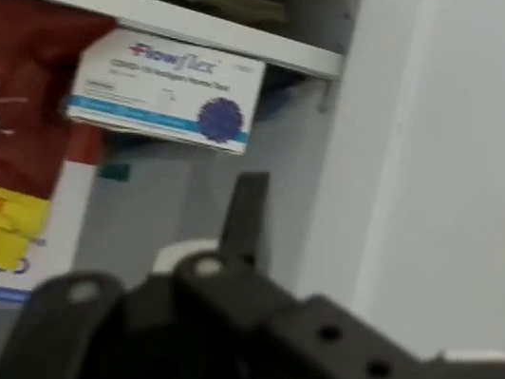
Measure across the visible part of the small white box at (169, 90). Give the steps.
True size: about 11.4 cm
Opposite edges: (77, 69), (254, 111)
Size in pixels = sqrt((254 - 77)^2 + (111 - 69)^2) = 182 px
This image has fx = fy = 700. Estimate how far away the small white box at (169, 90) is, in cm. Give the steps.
Distance from the camera = focal length * true size / size in pixels = 700 * 11.4 / 182 = 43.8 cm
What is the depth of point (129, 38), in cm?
43.9
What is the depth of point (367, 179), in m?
0.432
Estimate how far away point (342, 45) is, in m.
0.493
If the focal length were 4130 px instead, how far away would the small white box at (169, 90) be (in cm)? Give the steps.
Distance from the camera = focal length * true size / size in pixels = 4130 * 11.4 / 182 = 258.7 cm
